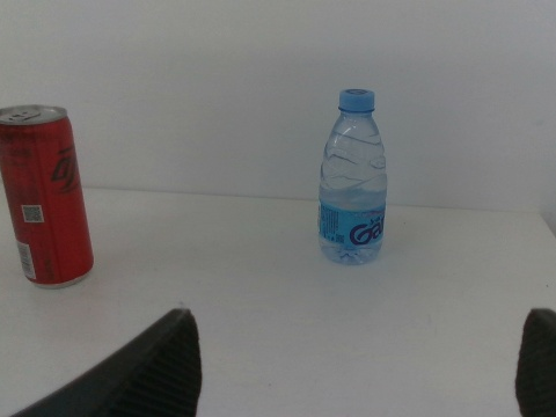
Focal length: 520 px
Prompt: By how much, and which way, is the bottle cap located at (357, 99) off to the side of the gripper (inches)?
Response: 0.6 in to the right

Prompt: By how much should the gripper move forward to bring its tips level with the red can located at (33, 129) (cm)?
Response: approximately 29.6 cm

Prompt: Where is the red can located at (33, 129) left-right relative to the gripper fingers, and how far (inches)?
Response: 9.3 in to the left

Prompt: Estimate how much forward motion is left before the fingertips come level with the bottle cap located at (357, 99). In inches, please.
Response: approximately 14.6 in

